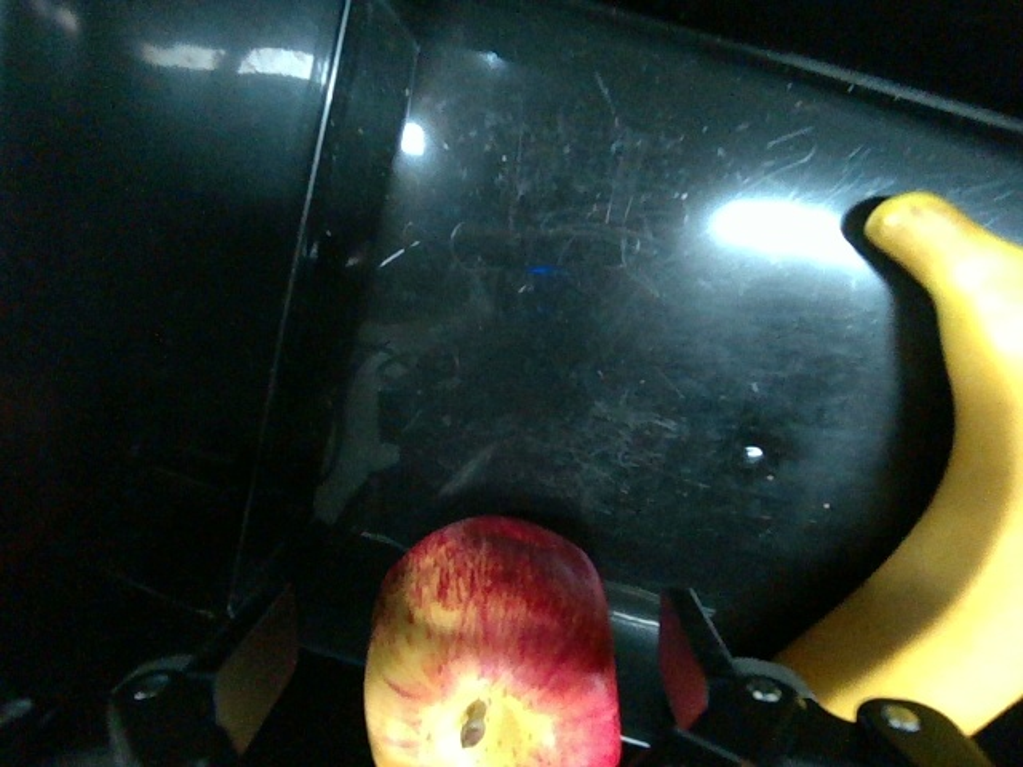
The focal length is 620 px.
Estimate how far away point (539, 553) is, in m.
0.164
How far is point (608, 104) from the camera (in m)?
0.171
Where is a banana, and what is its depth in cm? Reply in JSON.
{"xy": [929, 631], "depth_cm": 16.2}
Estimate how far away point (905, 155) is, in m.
0.168
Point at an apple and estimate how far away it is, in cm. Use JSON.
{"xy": [491, 655], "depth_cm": 13.7}
